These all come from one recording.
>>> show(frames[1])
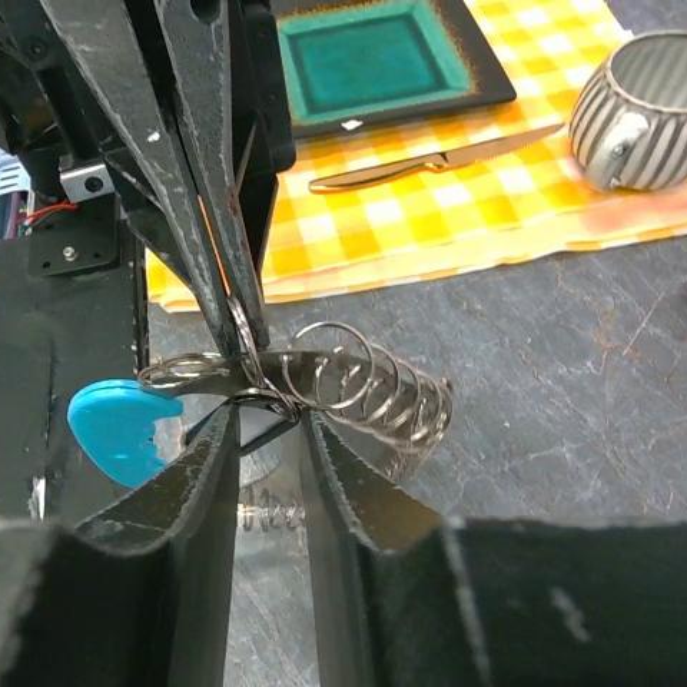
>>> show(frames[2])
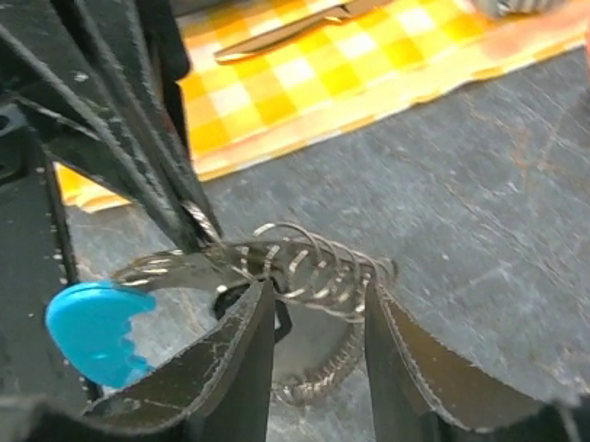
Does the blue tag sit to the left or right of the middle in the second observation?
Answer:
Left.
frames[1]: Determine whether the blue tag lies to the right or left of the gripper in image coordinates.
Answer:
Left.
